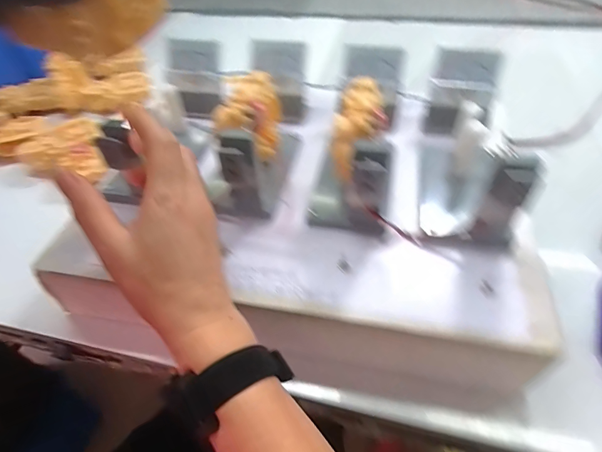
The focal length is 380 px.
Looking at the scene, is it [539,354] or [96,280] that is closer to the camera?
[539,354]

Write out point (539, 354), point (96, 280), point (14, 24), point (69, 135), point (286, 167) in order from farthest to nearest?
point (69, 135), point (286, 167), point (96, 280), point (539, 354), point (14, 24)

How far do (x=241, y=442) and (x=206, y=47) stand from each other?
36.1cm

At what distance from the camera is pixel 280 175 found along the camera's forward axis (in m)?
0.359

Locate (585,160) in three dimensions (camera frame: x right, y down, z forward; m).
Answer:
(0.359, -0.083, 0.481)

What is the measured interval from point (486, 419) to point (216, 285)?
8.83 inches

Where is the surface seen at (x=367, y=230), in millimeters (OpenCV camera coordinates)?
(55, 4, 312)

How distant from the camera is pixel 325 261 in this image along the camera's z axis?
0.964 ft

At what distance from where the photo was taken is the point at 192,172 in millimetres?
254

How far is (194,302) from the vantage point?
0.226 metres

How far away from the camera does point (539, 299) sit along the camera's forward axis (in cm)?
26.7

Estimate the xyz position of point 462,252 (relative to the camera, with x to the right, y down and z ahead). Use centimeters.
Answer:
(12.6, 2.1, 29.7)

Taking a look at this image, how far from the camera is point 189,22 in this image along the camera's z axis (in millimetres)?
734

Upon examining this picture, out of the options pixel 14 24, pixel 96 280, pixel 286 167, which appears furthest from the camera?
pixel 286 167

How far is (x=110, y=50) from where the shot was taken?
0.889 ft

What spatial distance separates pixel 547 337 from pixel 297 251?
18.1 centimetres

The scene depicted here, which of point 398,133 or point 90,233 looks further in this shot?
point 398,133

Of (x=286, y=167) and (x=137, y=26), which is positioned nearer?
(x=137, y=26)

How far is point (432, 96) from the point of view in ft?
1.272

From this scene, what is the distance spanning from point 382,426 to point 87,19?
346 millimetres

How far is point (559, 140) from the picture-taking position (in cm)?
49.2

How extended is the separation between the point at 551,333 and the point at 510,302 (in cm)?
3.0

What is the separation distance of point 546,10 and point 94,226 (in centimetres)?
111.4
